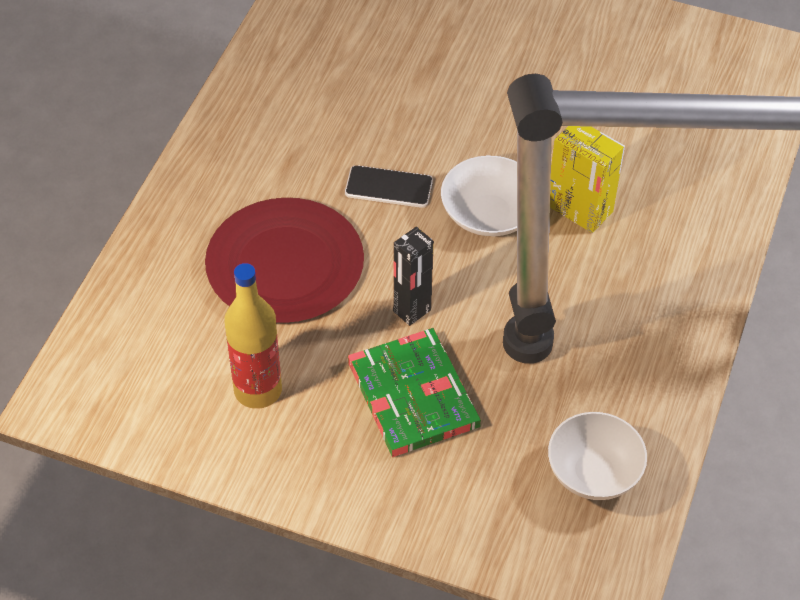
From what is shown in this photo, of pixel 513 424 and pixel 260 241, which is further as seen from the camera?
pixel 260 241

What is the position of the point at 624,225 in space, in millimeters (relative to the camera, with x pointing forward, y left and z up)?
(2761, -381, 126)

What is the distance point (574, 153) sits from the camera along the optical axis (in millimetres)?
2640

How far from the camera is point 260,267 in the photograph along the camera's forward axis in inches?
106.15

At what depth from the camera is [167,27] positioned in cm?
400.7

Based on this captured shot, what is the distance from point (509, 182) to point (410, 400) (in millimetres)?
482

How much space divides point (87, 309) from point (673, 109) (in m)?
1.02

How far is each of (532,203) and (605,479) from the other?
0.46 meters

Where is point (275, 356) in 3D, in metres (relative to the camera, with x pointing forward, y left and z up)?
(2.459, 0.188, -0.085)

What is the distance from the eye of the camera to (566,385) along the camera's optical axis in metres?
2.57

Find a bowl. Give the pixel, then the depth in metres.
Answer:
(597,455), 2.485 metres

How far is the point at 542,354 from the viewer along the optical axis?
257.5 centimetres

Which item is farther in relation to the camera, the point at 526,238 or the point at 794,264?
the point at 794,264

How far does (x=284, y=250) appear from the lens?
2.72 m

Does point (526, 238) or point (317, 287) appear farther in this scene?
point (317, 287)

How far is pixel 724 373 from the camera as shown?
8.471 ft

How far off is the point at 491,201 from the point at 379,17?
0.49 metres

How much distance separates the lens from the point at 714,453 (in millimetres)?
3291
